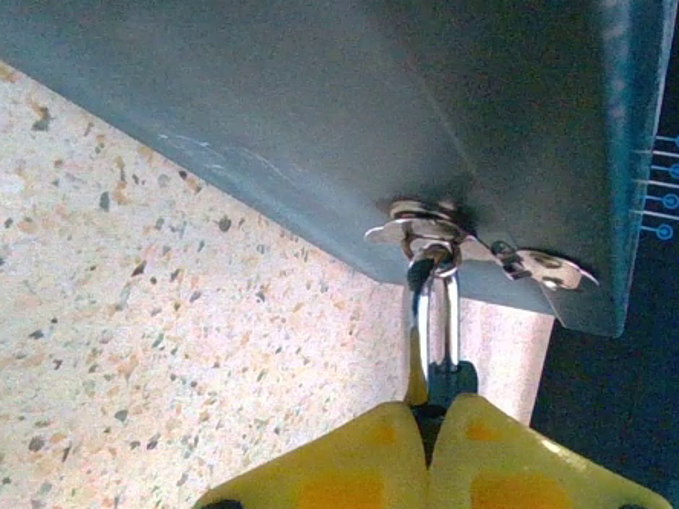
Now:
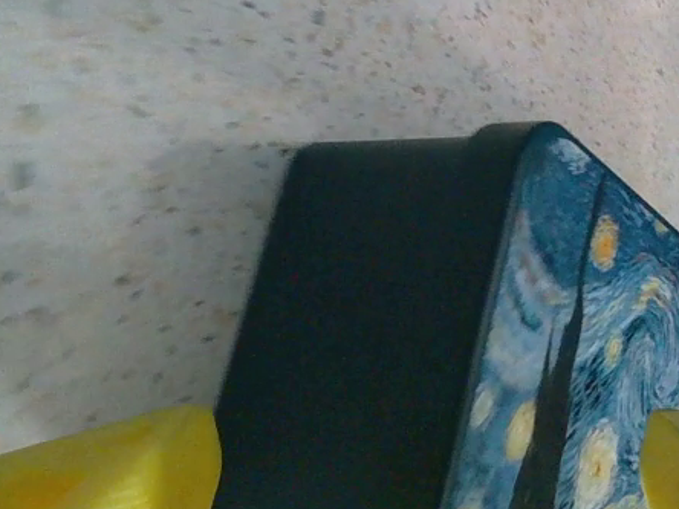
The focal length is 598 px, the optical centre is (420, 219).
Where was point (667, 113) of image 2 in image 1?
out of view
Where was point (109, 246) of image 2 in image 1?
out of view
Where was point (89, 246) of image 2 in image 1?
out of view
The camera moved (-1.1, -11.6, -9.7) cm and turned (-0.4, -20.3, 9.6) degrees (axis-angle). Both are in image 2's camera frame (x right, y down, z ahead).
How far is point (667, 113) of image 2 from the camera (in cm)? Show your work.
In image 1: out of view, so can't triangulate
Depth ~ 36.6 cm
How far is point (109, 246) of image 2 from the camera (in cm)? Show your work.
In image 1: out of view, so can't triangulate
Depth ~ 12.8 cm
